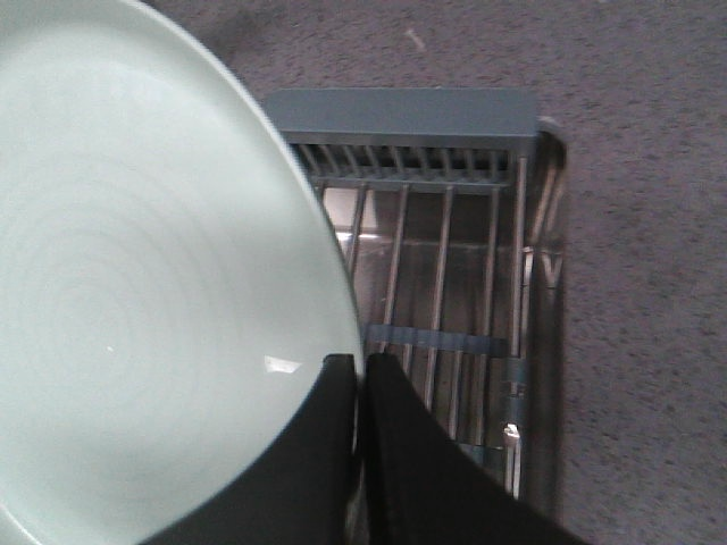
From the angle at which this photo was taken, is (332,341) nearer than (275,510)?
No

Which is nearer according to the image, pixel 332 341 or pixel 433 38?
pixel 332 341

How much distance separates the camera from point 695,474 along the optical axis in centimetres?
26.8

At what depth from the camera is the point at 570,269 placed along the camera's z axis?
1.041ft

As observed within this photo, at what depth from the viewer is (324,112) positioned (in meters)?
0.393

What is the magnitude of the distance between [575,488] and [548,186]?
17.7 centimetres

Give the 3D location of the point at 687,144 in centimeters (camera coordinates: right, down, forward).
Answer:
(18.7, -6.6, 32.9)

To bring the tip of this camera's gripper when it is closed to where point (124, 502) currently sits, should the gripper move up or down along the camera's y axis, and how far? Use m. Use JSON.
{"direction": "down", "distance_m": 0.040}

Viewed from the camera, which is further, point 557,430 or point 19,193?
point 557,430

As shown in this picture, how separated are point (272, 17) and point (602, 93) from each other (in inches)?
9.96

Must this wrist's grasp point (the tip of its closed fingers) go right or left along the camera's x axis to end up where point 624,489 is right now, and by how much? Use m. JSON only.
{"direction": "right", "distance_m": 0.124}

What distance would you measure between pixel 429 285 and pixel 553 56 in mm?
176

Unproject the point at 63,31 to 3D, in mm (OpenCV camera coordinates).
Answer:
(-75, -57, 141)

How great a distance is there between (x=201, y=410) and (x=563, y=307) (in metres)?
0.222

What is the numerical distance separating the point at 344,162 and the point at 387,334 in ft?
0.445

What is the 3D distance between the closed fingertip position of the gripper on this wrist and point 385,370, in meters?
0.016

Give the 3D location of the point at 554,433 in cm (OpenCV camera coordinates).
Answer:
(9.8, 9.0, 29.3)

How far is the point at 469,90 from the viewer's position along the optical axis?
0.373 metres

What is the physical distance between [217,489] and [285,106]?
30.5 cm

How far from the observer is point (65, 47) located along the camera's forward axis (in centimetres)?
14.3

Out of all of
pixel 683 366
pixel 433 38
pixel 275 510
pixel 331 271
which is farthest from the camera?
pixel 433 38

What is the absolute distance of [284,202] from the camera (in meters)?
0.136

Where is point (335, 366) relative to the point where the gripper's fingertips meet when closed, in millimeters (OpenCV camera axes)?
(-6, -9, -11)

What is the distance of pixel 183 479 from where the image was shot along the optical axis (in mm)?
155

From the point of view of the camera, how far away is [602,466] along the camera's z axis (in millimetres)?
279

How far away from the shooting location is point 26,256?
162mm

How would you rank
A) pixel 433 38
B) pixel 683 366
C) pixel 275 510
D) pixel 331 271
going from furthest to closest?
pixel 433 38 → pixel 683 366 → pixel 331 271 → pixel 275 510
